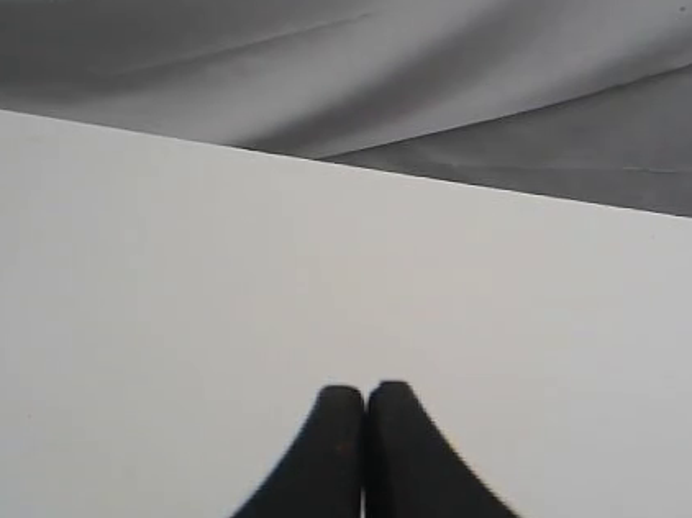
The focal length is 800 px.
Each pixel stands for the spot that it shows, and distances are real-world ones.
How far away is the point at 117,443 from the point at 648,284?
0.367 m

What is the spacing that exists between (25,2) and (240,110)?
1.050ft

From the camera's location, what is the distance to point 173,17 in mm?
1097

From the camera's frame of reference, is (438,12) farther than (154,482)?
Yes

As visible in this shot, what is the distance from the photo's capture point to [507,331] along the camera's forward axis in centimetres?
49.9

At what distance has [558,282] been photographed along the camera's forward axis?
1.825 ft

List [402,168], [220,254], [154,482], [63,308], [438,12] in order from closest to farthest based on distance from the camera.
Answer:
[154,482]
[63,308]
[220,254]
[438,12]
[402,168]

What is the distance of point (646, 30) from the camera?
1021 millimetres

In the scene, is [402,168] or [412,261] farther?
[402,168]

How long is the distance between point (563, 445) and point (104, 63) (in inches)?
36.86

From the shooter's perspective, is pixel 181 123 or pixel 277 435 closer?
pixel 277 435

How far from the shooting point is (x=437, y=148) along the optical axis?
1.140 meters

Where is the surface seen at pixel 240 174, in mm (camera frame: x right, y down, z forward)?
(-90, -72, 688)

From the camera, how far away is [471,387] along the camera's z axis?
44.9cm

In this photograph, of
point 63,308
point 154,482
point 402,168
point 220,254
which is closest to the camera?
point 154,482

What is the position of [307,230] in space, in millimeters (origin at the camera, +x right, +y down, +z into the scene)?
(-29, -22, 606)

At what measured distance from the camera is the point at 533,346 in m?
0.486

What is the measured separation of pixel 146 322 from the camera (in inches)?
19.27

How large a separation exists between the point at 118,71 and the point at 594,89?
65.5 centimetres

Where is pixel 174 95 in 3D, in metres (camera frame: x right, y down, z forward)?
(-0.244, -0.232, 1.154)

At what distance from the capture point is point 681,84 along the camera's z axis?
1050 millimetres

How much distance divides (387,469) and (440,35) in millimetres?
1025

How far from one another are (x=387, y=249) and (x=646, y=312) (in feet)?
0.593
